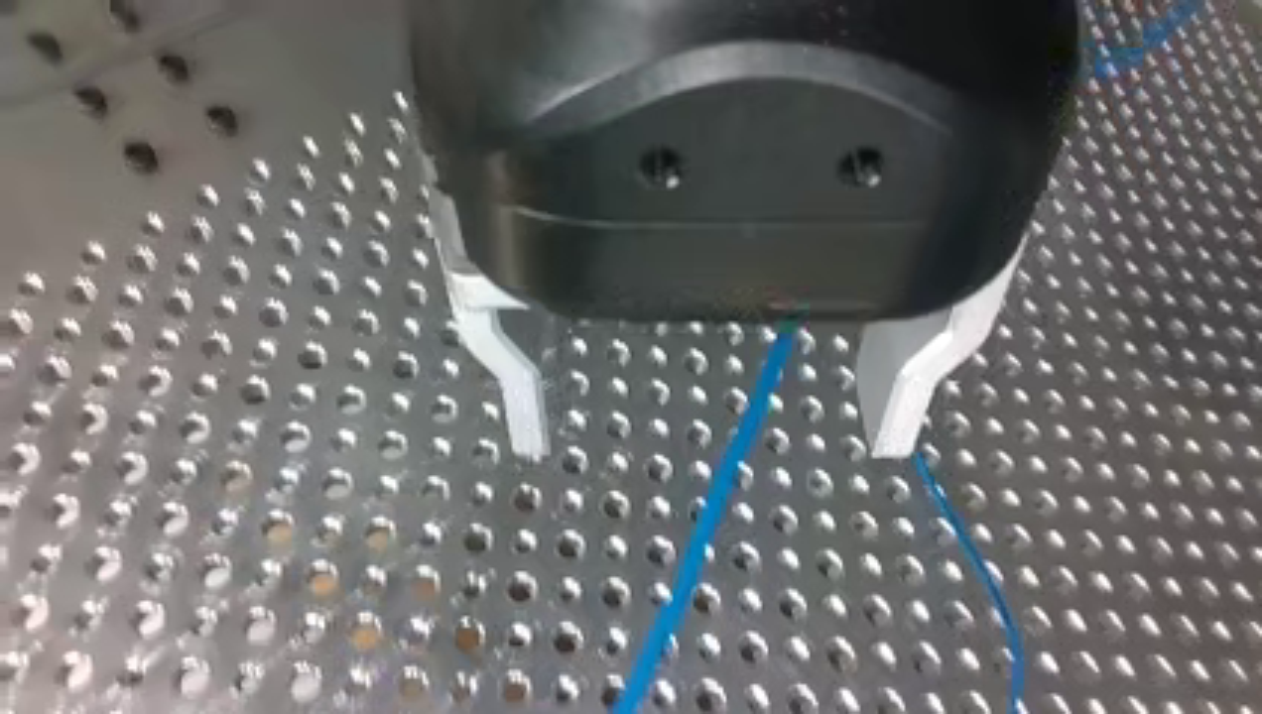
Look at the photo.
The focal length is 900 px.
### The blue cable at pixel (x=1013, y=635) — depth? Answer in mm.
about 297 mm

